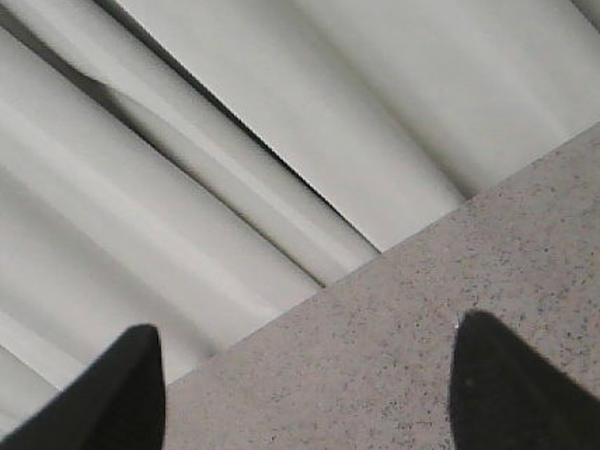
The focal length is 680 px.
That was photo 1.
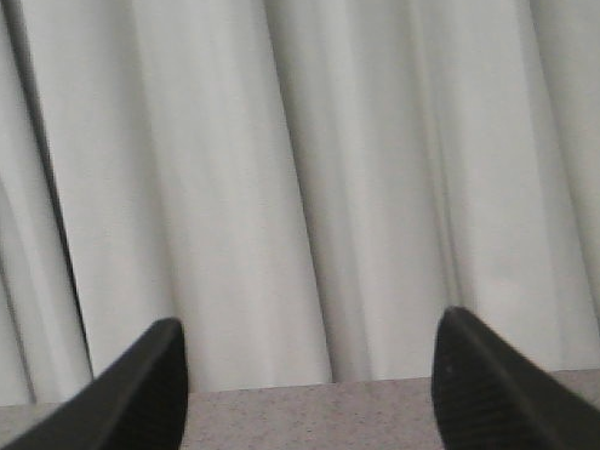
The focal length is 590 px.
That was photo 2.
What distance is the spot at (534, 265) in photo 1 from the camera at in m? 0.474
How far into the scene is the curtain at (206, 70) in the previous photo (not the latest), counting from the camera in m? 0.556
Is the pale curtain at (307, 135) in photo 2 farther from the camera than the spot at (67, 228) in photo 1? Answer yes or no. No.
